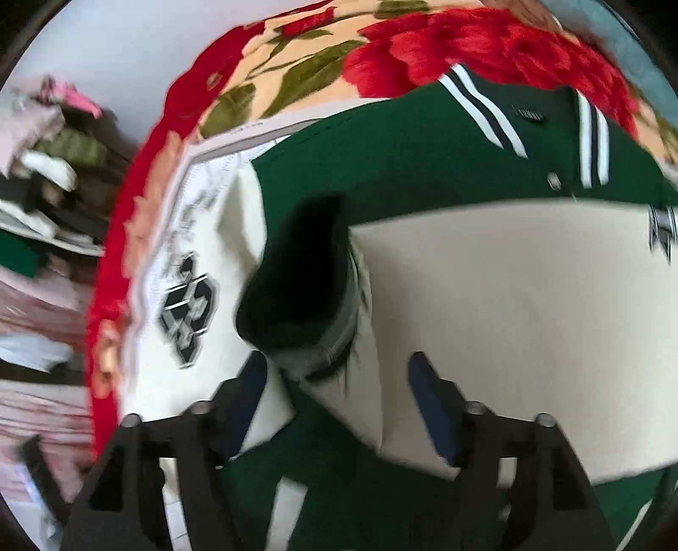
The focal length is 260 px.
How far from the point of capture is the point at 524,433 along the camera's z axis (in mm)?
59

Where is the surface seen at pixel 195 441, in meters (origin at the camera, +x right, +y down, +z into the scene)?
(-0.040, 0.044, 0.059)

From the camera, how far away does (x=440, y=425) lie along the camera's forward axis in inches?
2.93

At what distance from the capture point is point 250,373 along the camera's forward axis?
3.81 inches

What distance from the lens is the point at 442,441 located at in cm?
7.1

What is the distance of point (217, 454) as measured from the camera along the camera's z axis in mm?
62

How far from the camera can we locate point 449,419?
0.07 m

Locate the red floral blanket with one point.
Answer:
[445, 51]

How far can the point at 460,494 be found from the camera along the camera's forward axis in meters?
0.04

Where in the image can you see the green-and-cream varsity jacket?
(487, 305)

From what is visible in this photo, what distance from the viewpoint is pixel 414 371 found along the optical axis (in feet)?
0.33

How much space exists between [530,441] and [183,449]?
0.344 ft

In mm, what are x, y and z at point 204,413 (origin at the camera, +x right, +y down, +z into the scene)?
(-42, 41, 71)
